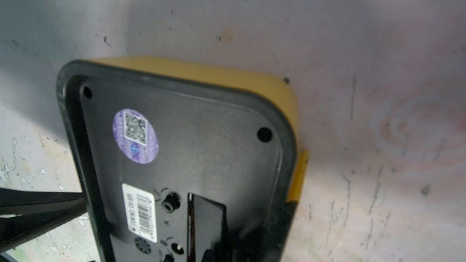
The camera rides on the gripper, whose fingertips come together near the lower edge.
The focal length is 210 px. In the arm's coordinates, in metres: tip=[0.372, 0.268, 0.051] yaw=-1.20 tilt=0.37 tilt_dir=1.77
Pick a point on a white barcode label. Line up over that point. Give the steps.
White barcode label: at (140, 200)
Where the gripper would land: (219, 257)
Gap right in the picture ~ -0.043 m
Gap up in the picture ~ 0.018 m
Picture right, in the arm's axes = (cos(yaw), sin(yaw)) = (cos(-1.20), sin(-1.20)) = (0.362, -0.932)
Picture up, in the arm's axes = (-sin(yaw), cos(yaw)) = (0.932, 0.362)
Move = gap right * picture right + gap up * picture up = -0.043 * (0.362, -0.932) + 0.018 * (0.932, 0.362) = (0.001, 0.047) m
Target = tip + move = (0.372, 0.268) + (0.001, 0.047) = (0.373, 0.315) m
Distance to move = sqrt(0.001**2 + 0.047**2) = 0.047 m
Lined up already (within 0.02 m)? 0.047 >= 0.02, so no
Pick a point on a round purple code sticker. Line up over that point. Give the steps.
Round purple code sticker: at (134, 132)
Where the gripper would land: (219, 257)
Gap right in the picture ~ -0.039 m
Gap up in the picture ~ 0.053 m
Picture right, in the arm's axes = (cos(yaw), sin(yaw)) = (cos(-1.20), sin(-1.20)) = (0.362, -0.932)
Picture up, in the arm's axes = (-sin(yaw), cos(yaw)) = (0.932, 0.362)
Move = gap right * picture right + gap up * picture up = -0.039 * (0.362, -0.932) + 0.053 * (0.932, 0.362) = (0.035, 0.056) m
Target = tip + move = (0.372, 0.268) + (0.035, 0.056) = (0.407, 0.324) m
Distance to move = sqrt(0.035**2 + 0.056**2) = 0.066 m
Lined up already (within 0.02 m)? 0.066 >= 0.02, so no
